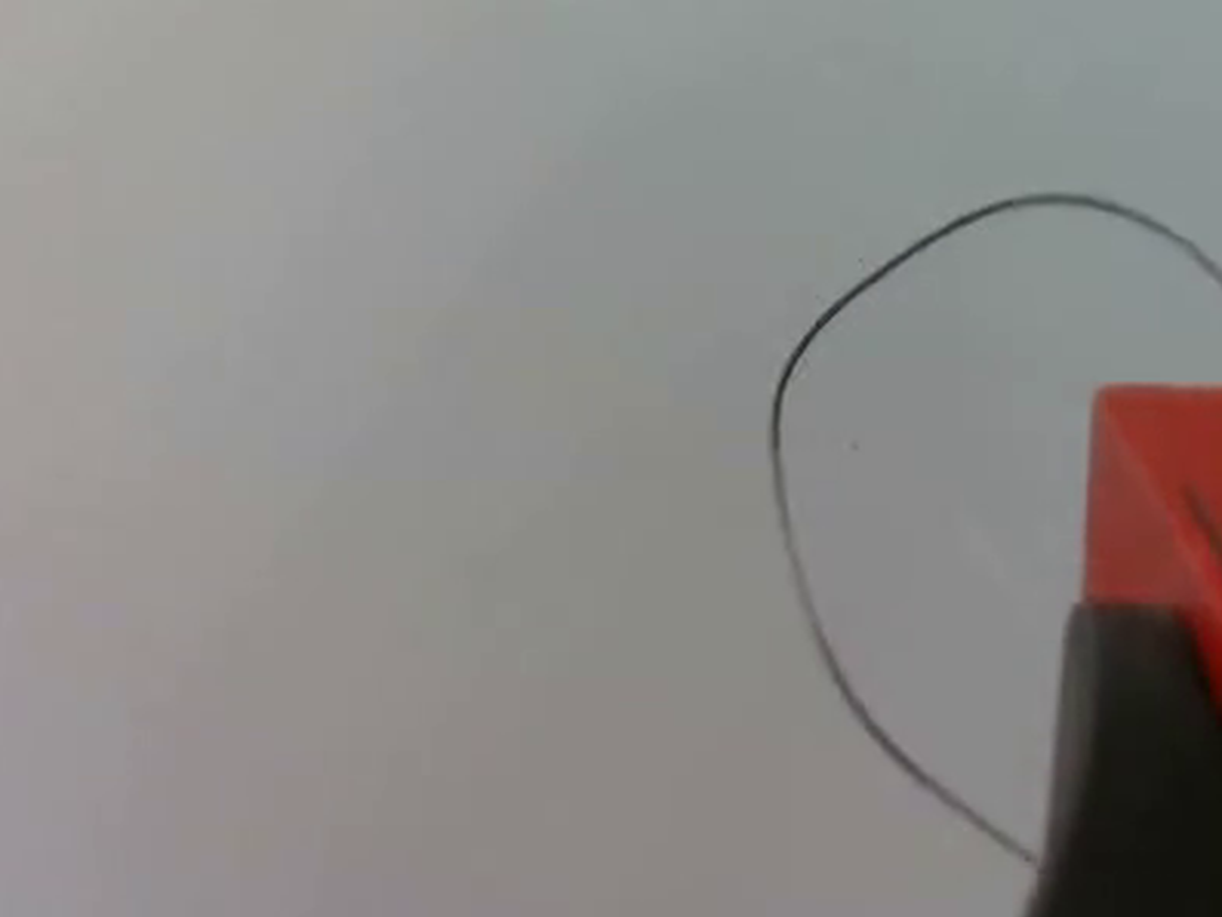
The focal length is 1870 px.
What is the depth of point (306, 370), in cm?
34.3
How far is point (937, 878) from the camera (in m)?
0.324
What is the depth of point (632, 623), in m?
0.333
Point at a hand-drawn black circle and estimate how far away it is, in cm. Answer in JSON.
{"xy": [912, 466], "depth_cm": 34.8}
